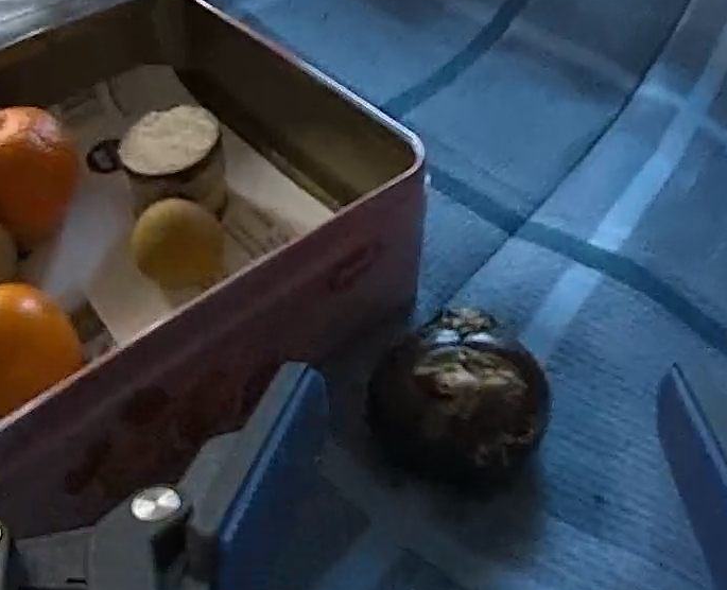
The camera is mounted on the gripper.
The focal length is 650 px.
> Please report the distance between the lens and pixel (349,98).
About 17.4 cm
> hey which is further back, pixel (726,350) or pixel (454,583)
Pixel (726,350)
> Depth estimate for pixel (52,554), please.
About 8.0 cm
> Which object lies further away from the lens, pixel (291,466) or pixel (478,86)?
Pixel (478,86)
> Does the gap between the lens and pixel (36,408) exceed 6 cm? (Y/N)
Y
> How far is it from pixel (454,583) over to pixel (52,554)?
About 8.9 cm
